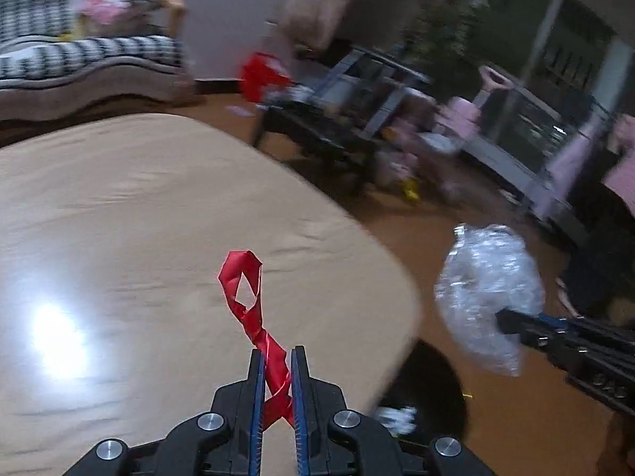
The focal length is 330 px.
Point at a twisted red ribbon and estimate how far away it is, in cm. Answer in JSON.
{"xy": [273, 408], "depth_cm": 11.3}
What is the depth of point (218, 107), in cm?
174.4
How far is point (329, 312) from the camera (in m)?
0.272
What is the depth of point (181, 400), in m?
0.189
